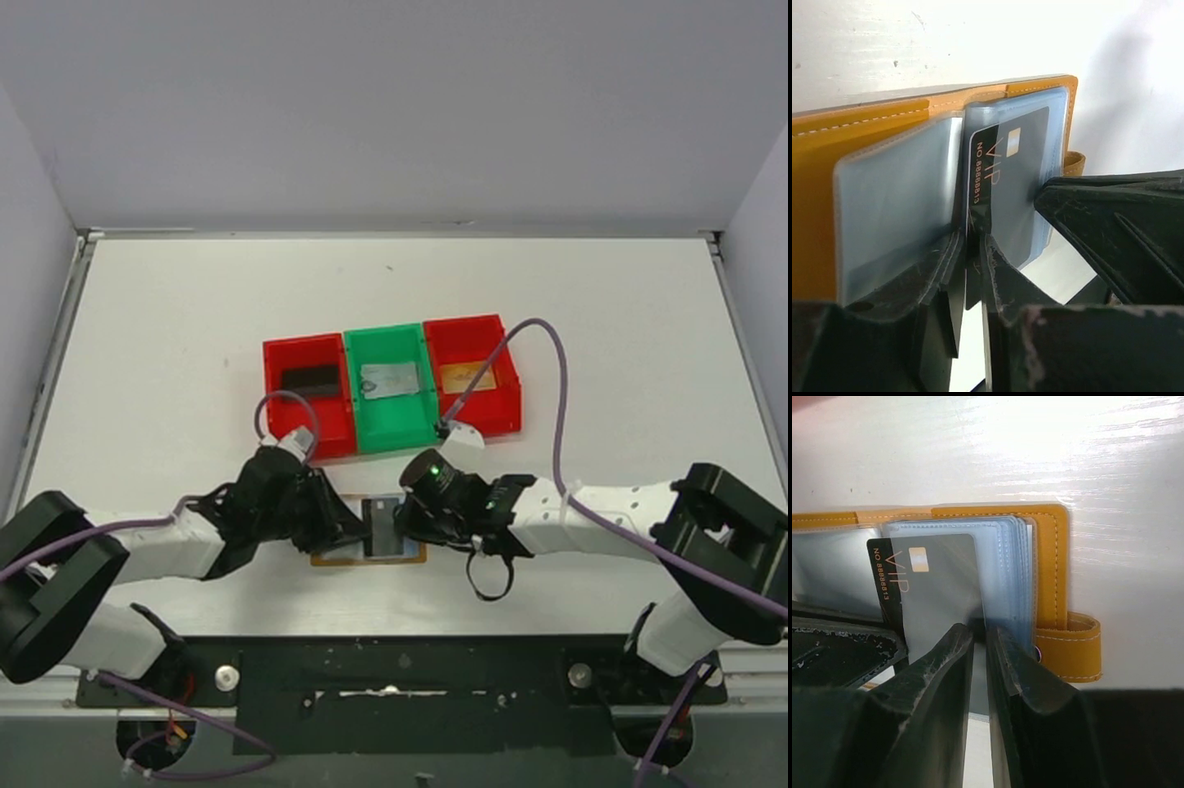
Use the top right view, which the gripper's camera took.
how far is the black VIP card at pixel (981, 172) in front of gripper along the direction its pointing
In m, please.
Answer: 0.011
